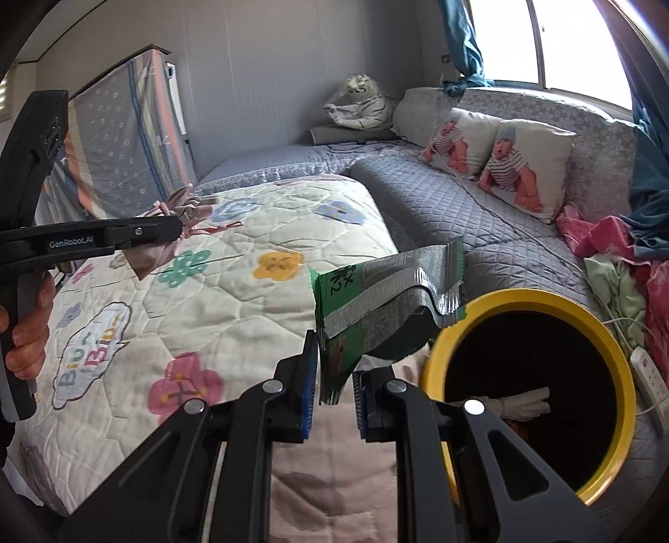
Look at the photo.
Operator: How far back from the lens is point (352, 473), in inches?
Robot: about 4.5 inches
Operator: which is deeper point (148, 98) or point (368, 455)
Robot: point (148, 98)
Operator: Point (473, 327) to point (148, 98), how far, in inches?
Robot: about 86.0 inches
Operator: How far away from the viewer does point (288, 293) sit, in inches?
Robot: about 9.9 inches
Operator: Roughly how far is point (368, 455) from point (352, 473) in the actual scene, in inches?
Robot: about 0.6 inches
